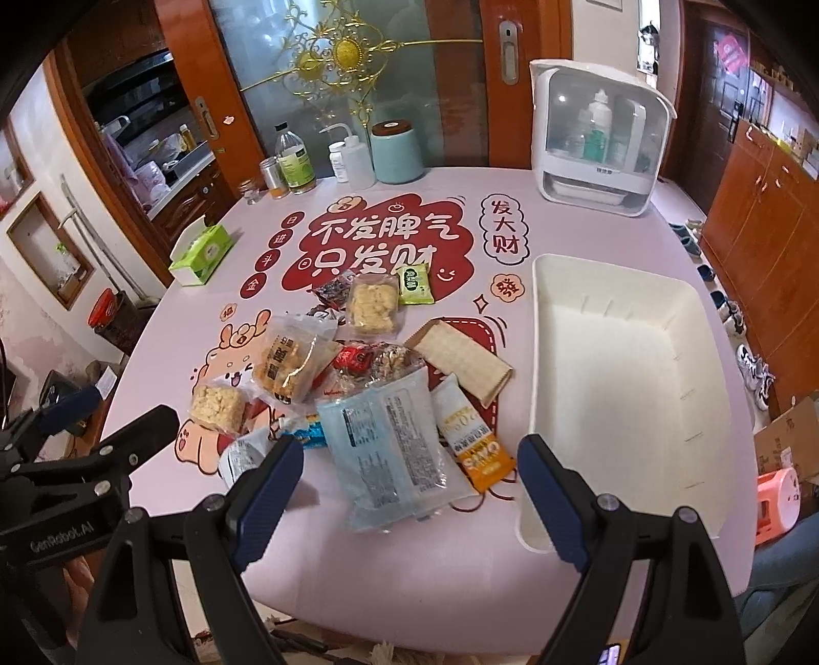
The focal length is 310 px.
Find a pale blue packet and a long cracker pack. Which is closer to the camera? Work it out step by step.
Pale blue packet: at (391, 450), depth ≈ 29.5 cm
Long cracker pack: at (463, 360), depth ≈ 35.7 cm
Comparison: 29.5 < 35.7
Closer to the camera: pale blue packet
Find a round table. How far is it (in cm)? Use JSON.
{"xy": [318, 552], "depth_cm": 27.2}
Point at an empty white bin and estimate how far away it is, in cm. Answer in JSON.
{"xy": [629, 378], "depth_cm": 32.0}
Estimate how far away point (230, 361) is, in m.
0.42
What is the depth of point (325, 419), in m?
0.33
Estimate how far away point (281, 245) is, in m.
0.56
